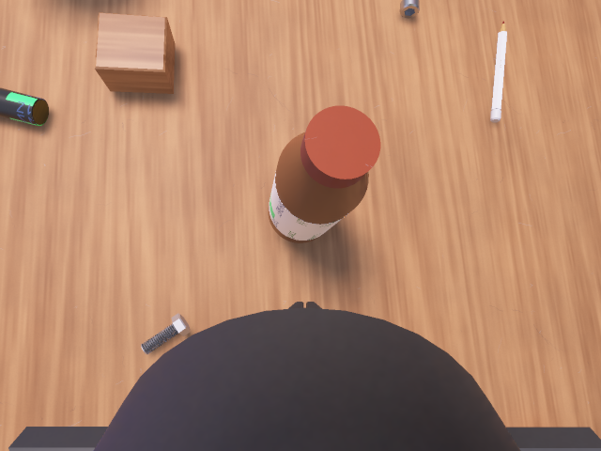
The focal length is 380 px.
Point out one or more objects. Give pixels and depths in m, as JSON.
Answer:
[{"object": "bolt", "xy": [166, 334], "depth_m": 0.238}, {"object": "pencil", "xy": [499, 75], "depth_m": 0.307}, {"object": "bottle", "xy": [323, 174], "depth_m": 0.144}, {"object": "block", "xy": [135, 54], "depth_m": 0.246}]

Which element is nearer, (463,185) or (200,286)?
(200,286)

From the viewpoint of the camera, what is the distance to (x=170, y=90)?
270 mm

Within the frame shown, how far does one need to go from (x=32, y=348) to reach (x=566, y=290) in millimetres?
376

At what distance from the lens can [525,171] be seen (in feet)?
0.994

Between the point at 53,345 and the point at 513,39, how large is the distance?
1.377 ft

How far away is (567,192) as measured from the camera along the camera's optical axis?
30.5cm

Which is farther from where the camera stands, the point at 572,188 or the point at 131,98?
the point at 572,188

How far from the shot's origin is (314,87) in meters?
0.291

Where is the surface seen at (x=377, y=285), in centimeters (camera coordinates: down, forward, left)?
(4.3, 27.1, -5.5)

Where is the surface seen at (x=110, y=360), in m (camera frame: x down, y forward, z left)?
(0.086, 0.240, 0.121)

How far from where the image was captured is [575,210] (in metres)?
0.303

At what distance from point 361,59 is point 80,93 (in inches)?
8.27

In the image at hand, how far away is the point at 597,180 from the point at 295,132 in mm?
252

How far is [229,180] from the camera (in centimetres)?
27.0

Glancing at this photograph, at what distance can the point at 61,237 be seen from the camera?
249mm

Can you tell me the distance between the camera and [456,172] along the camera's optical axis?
0.295 metres

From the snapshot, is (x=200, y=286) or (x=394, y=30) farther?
(x=394, y=30)
